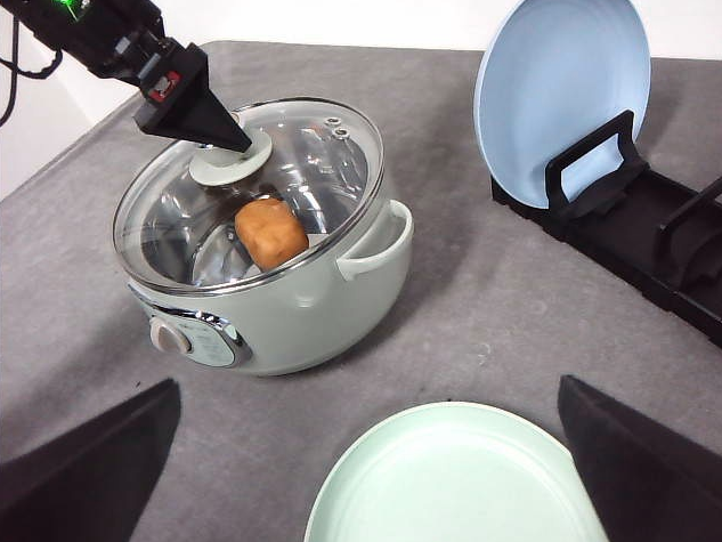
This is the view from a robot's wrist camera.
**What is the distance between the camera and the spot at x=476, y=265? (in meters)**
Maybe 0.500 m.

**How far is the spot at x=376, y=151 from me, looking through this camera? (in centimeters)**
The camera is 42.9 cm from the spot at x=376, y=151.

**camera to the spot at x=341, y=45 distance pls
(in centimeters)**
Estimated at 87.6 cm.

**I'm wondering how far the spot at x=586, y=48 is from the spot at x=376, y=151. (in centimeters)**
23.0 cm or so.

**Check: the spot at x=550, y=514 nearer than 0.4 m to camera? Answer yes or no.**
Yes.

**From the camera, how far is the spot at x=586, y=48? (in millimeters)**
The depth is 480 mm.

